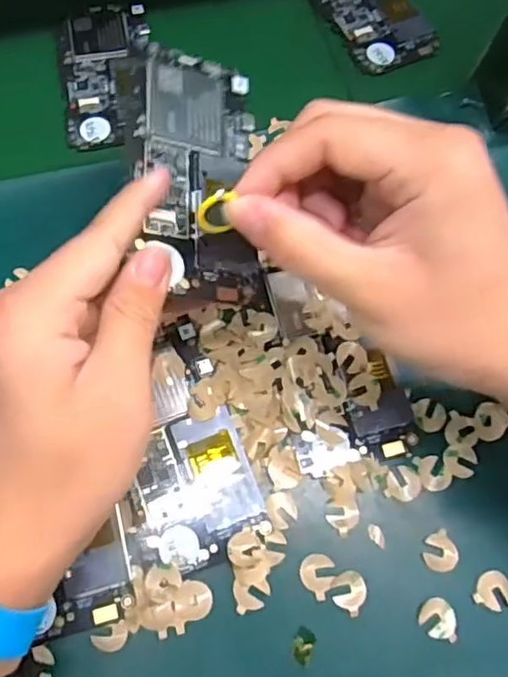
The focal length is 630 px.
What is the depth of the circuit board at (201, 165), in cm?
30.2
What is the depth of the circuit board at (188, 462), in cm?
33.1
